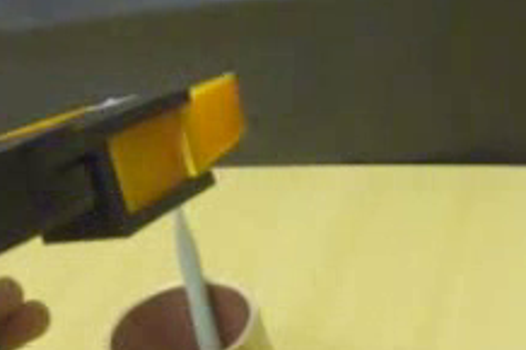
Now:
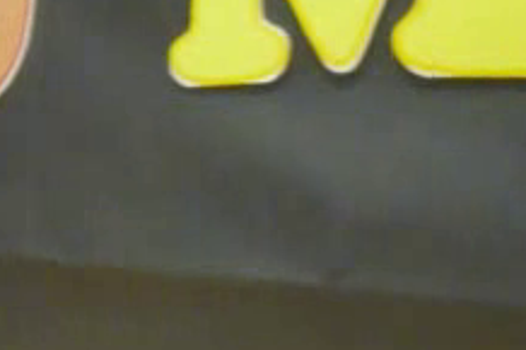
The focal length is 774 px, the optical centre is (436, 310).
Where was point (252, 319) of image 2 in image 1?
[230, 50]
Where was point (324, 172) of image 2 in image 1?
out of view
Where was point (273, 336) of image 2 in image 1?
[253, 64]
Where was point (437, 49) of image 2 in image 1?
out of view
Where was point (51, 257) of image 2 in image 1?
[27, 29]
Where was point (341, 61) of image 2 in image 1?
out of view
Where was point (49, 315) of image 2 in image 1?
[31, 86]
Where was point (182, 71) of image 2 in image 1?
out of view
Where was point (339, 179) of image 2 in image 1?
out of view
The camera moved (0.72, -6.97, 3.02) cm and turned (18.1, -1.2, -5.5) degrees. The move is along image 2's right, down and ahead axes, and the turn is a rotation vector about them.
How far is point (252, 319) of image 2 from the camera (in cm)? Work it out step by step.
Match in image 1: (230, 50)
Lens distortion: too large to triangulate
Depth ≈ 61.2 cm
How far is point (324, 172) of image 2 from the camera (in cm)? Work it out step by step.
Match in image 1: out of view, so can't triangulate
Depth ≈ 57.8 cm
